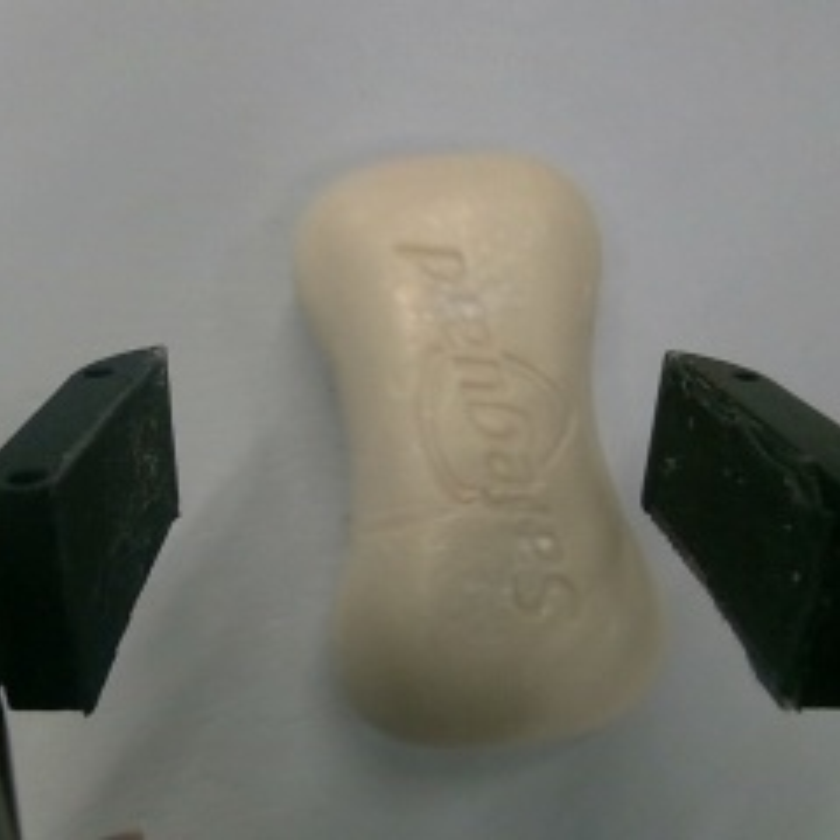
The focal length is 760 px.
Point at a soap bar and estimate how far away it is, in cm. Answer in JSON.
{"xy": [495, 610], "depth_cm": 10.6}
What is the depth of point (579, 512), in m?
0.11
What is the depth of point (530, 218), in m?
0.12
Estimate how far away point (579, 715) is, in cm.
11.0
